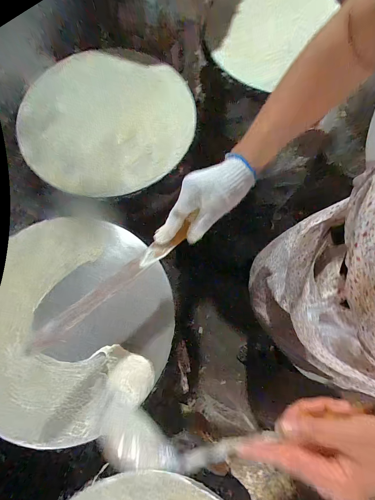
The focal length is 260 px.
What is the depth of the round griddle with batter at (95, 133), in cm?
53.9
